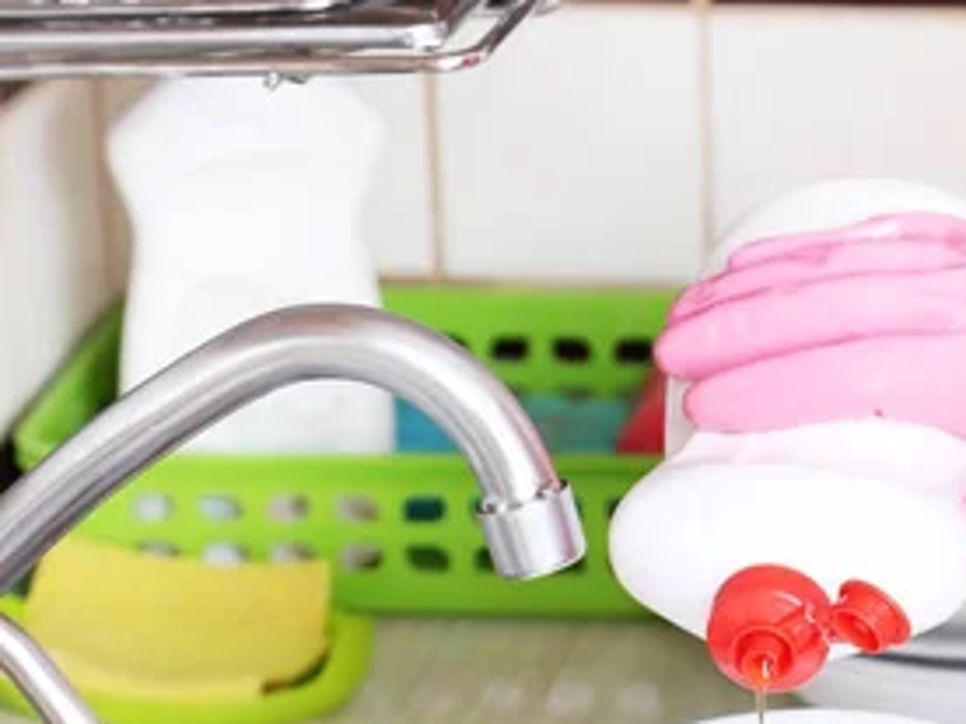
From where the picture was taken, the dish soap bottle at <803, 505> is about 4.7 ft away.
